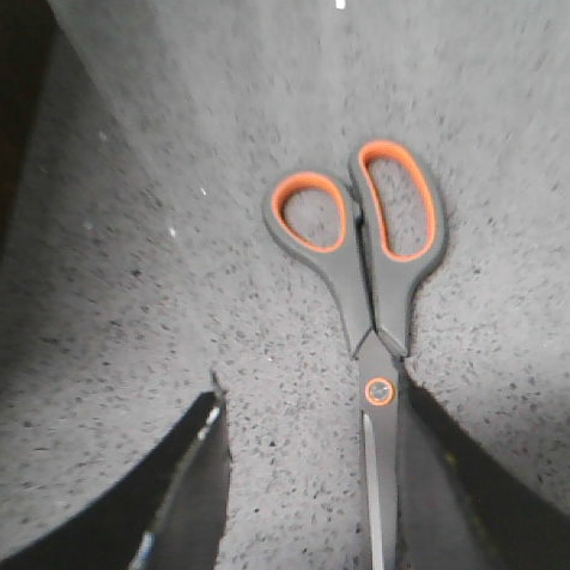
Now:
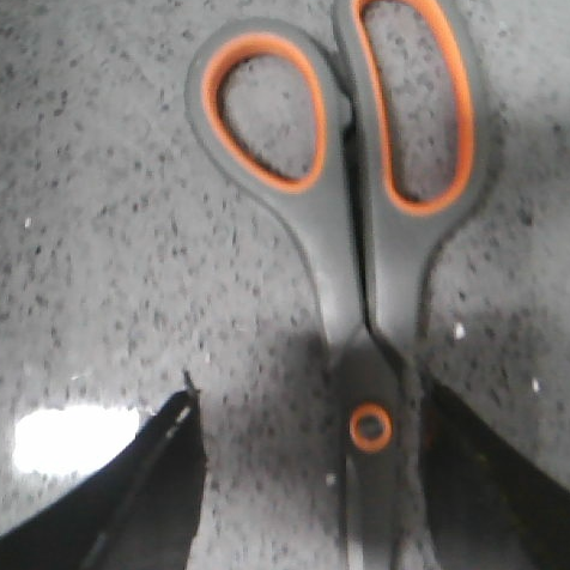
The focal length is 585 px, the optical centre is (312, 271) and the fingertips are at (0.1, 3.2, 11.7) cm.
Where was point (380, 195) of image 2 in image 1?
[378, 252]
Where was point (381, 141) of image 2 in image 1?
[378, 224]
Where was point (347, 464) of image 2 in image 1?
[365, 417]
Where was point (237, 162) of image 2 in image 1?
[292, 237]
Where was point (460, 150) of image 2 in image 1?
[428, 229]
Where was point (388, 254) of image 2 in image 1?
[386, 286]
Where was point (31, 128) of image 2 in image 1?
[168, 231]
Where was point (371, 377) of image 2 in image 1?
[378, 361]
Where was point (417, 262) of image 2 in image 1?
[405, 291]
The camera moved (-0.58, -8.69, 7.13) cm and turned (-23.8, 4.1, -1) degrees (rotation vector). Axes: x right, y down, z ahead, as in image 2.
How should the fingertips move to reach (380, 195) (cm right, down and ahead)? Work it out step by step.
Match in image 1: (378, 252)
Lens distortion: small
Without the rotation = (378, 252) rotated by (23.8, -4.1, 1) degrees = (343, -8)
Shift in y = -8 - 195 = -203 px
Pixels from centre = -8 - 271 = -279 px
Depth = (focal length × move down - pixels from centre × move ahead) / shift = (585 × (-8.69) - (-279) × 7.13) / (-203) = (-5083.65 - (-1989.27)) / (-203) = -3094.38 / (-203) = 15.2 cm
Right of the camera = (x - centre x) × depth / focal length = (380 - 312) × 15.2 / 585 = 1.8 cm
Down from the camera = (y - centre y) × depth / focal length = (195 - 271) × 15.2 / 585 = -2.0 cm
From the fingertips = (right, down, depth) - fingertips = (1.8, -2.0, 15.2) - (0.1, 3.2, 11.7) = (1.7, -5.2, 3.5) cm
Between the fingers? no
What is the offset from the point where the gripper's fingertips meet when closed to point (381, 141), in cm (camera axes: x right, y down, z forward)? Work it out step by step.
Match in image 1: (378, 224)
Lens distortion: small
Without the rotation = (378, 224) rotated by (23.8, -4.1, 1) degrees = (344, -43)
Shift in y = -43 - 141 = -184 px
Pixels from centre = -43 - 271 = -314 px
Depth = (focal length × move down - pixels from centre × move ahead) / shift = (585 × (-8.69) - (-314) × 7.13) / (-184) = (-5083.65 - (-2238.82)) / (-184) = -2844.83 / (-184) = 15.5 cm
Right of the camera = (x - centre x) × depth / focal length = (381 - 312) × 15.5 / 585 = 1.8 cm
Down from the camera = (y - centre y) × depth / focal length = (141 - 271) × 15.5 / 585 = -3.4 cm
From the fingertips = (right, down, depth) - fingertips = (1.8, -3.4, 15.5) - (0.1, 3.2, 11.7) = (1.7, -6.6, 3.8) cm
Between the fingers? no
